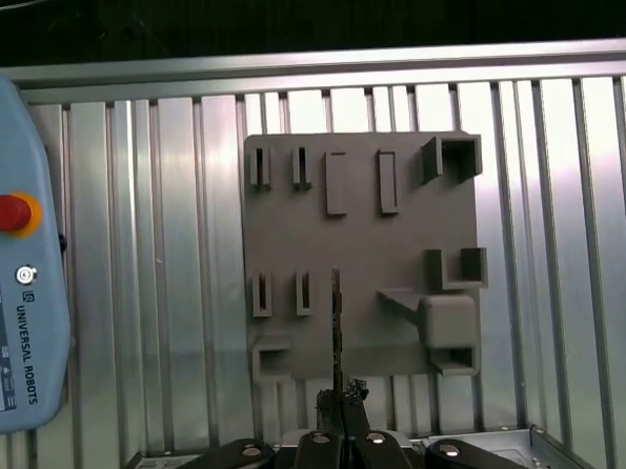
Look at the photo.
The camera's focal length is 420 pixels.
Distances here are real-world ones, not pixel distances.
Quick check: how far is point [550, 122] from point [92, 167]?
about 0.425 m
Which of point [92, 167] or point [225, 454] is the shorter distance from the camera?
point [225, 454]
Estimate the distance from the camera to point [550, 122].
about 0.387 m
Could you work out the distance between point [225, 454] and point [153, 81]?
about 0.367 m
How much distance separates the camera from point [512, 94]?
about 0.388 m
